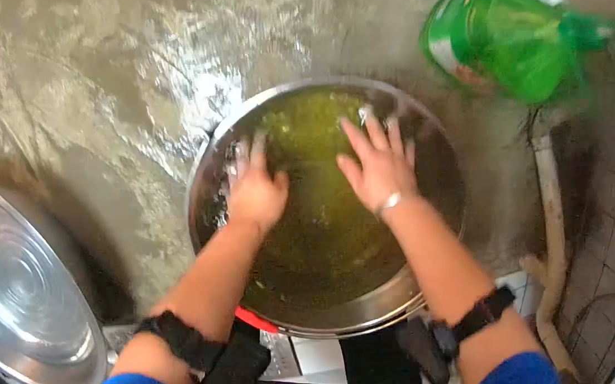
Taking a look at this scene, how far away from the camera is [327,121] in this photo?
504mm

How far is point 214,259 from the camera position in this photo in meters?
0.313

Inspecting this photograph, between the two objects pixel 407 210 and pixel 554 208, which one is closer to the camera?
pixel 407 210

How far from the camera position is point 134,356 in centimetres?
20.9

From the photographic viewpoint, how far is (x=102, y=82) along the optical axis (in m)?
0.621

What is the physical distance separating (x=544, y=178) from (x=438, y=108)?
0.316 m

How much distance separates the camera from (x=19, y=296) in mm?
708

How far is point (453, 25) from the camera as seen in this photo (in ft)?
1.564

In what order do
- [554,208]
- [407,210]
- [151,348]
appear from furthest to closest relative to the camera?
[554,208] → [407,210] → [151,348]

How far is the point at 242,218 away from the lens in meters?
0.362

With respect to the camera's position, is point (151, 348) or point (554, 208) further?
point (554, 208)

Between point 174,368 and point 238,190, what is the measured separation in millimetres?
232

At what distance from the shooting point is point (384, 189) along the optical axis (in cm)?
38.9

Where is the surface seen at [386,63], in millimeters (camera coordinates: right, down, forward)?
(162, -264, 654)

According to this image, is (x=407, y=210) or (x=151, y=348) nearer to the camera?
(x=151, y=348)

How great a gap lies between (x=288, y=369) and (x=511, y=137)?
2.914 feet

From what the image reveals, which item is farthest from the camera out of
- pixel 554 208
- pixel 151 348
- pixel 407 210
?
pixel 554 208

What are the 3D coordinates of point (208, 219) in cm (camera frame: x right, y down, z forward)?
(-13.3, 3.6, 44.7)

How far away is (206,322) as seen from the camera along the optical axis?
25.1 centimetres

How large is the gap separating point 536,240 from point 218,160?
0.862 metres

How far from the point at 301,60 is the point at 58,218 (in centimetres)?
71.5

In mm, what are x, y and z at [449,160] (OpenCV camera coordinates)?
(177, -41, 402)

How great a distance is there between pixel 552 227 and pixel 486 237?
21.8 centimetres
